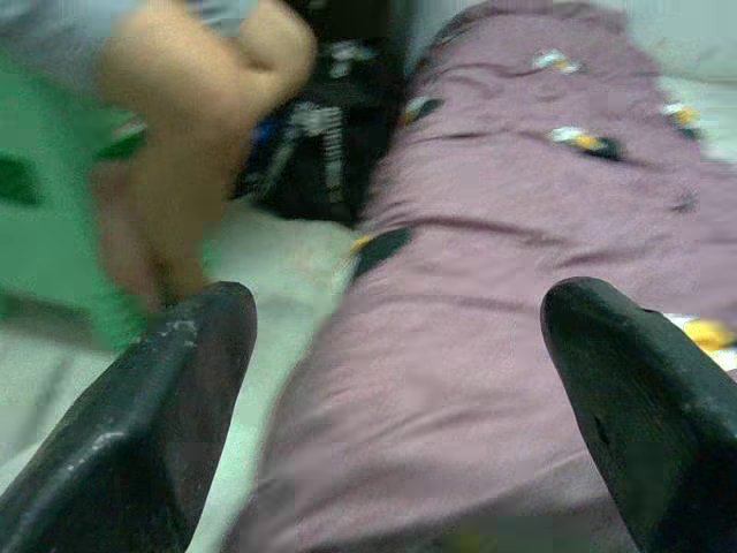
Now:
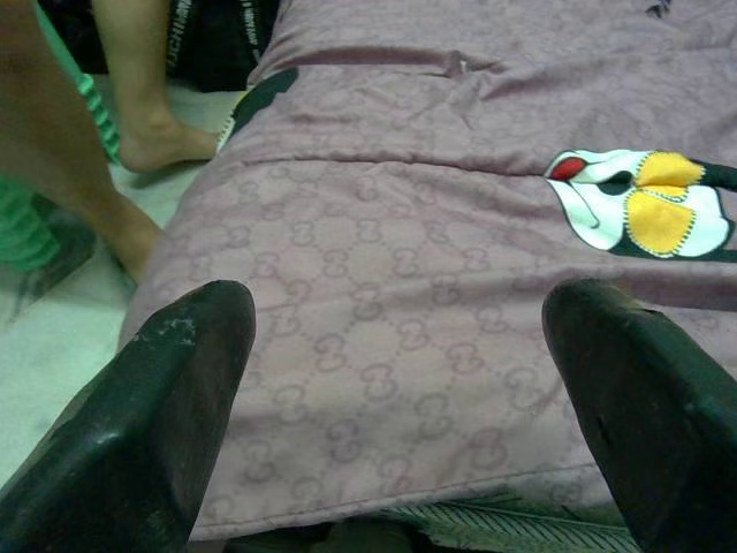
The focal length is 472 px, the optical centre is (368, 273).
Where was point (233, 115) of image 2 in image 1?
[352, 255]
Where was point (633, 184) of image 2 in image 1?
hidden
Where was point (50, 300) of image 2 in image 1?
hidden
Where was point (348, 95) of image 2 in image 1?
[459, 252]
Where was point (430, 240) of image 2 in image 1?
[538, 366]
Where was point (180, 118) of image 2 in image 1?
[261, 239]
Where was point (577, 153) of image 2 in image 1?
hidden
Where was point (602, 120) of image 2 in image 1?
[654, 288]
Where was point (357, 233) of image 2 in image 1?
[486, 356]
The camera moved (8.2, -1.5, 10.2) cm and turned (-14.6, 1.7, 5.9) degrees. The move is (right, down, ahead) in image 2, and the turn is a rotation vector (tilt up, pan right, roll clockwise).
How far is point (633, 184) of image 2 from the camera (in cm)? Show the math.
Match in image 1: hidden, so can't triangulate
Estimated depth ~ 27.1 cm
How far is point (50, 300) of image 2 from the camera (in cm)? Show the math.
Match in image 1: hidden, so can't triangulate
Estimated depth ~ 76.1 cm
